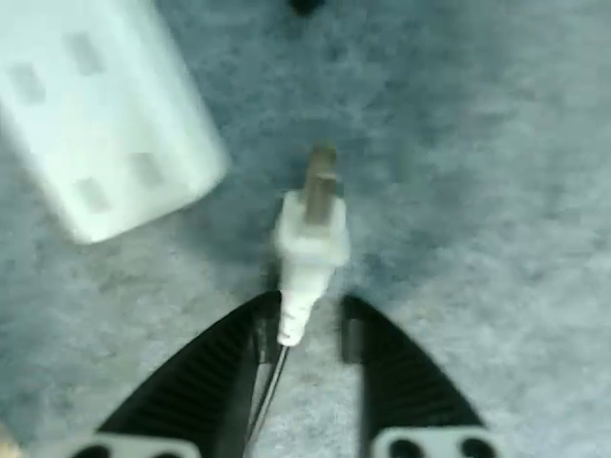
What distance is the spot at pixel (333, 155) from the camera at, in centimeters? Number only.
8.2

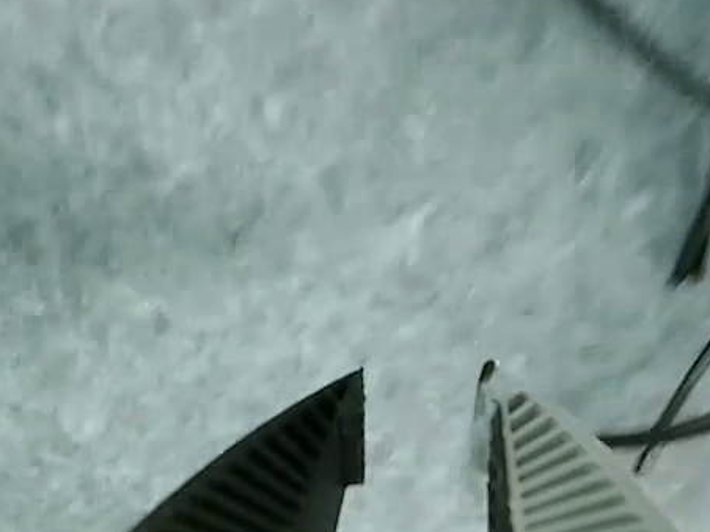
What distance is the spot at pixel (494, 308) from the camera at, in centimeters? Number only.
17.8

